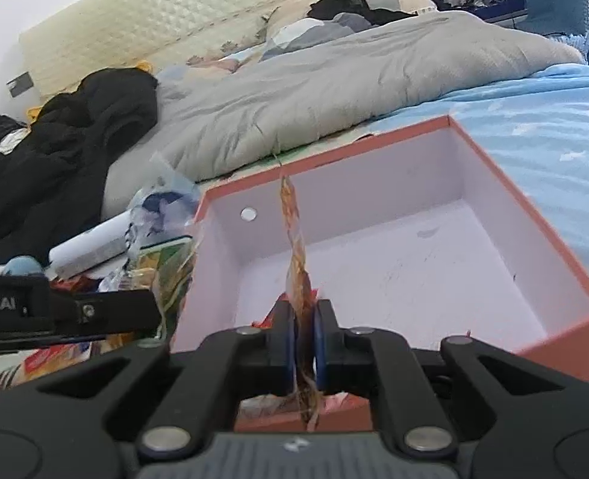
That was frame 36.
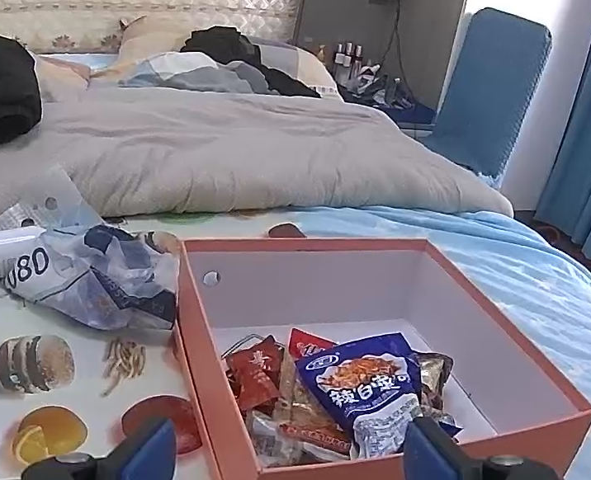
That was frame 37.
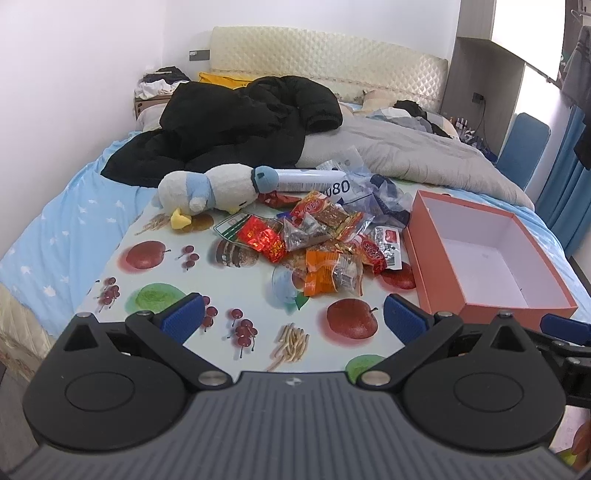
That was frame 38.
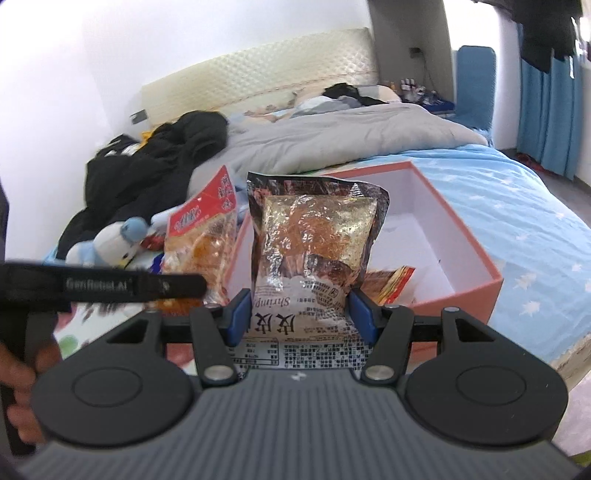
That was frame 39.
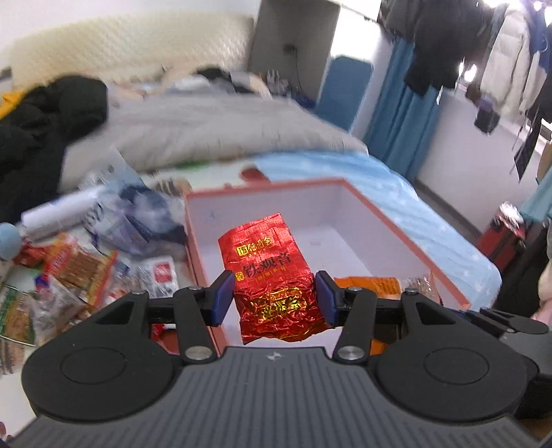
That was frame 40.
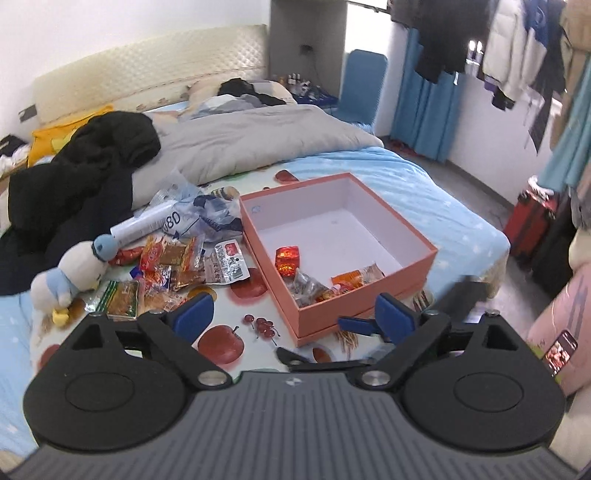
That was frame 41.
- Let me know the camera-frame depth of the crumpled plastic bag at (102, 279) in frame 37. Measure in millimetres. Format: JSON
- {"estimate_mm": 649}
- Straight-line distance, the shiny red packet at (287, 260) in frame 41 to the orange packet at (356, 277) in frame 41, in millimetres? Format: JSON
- {"estimate_mm": 162}
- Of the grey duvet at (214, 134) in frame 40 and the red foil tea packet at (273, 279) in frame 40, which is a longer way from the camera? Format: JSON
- {"estimate": "grey duvet"}
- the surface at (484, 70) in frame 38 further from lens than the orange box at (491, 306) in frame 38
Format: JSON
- {"estimate": true}
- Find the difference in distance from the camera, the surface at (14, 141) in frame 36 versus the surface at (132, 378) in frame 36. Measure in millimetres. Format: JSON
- {"estimate_mm": 1669}
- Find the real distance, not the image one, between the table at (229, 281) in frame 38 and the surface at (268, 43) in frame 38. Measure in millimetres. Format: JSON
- {"estimate_mm": 1864}
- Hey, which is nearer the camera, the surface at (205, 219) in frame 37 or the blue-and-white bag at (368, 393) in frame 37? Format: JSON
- {"estimate": "blue-and-white bag at (368, 393) in frame 37"}
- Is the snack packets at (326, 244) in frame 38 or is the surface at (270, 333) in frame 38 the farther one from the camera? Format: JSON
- {"estimate": "snack packets at (326, 244) in frame 38"}
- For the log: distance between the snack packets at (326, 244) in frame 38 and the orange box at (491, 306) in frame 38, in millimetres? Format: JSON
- {"estimate_mm": 339}
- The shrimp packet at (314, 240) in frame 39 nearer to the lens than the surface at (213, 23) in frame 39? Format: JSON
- {"estimate": true}
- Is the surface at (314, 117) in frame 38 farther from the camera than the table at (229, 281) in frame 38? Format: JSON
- {"estimate": true}
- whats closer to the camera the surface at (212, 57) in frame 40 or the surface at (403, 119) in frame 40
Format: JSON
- {"estimate": "surface at (212, 57) in frame 40"}
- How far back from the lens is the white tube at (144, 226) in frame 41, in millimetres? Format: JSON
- {"estimate_mm": 655}
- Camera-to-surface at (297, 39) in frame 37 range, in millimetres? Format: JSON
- {"estimate_mm": 2304}
